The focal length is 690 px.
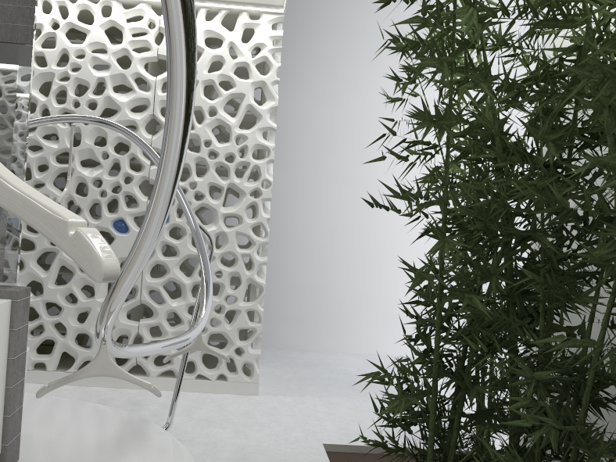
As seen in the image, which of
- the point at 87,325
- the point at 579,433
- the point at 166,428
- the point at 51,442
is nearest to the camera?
the point at 579,433

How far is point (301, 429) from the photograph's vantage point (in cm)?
478

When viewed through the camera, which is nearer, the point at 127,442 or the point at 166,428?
the point at 127,442

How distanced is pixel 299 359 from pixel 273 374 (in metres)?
0.91

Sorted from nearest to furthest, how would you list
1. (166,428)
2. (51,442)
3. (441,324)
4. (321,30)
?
(441,324), (51,442), (166,428), (321,30)

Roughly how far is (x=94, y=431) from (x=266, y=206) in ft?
8.15

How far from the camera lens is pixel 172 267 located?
5553mm

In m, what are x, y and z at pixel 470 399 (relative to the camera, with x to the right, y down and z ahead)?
(0.66, 0.68, 2.86)

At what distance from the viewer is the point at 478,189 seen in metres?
2.90

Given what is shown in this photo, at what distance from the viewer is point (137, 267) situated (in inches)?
78.1

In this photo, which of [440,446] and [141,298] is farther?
[141,298]

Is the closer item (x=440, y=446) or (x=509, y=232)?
(x=509, y=232)

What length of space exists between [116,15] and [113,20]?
1.9 inches

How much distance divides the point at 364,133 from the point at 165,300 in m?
3.47

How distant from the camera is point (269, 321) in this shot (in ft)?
25.9

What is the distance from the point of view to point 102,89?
6588 mm

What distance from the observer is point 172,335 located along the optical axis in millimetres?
5572

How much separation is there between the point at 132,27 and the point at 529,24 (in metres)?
3.95

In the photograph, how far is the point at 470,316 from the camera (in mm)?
2821

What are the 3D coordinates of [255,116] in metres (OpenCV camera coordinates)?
(-0.45, -0.98, 5.93)

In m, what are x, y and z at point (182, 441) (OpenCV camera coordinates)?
(-0.79, 1.32, 4.31)

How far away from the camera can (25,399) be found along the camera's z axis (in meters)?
4.41

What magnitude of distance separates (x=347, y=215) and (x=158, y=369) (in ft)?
10.6
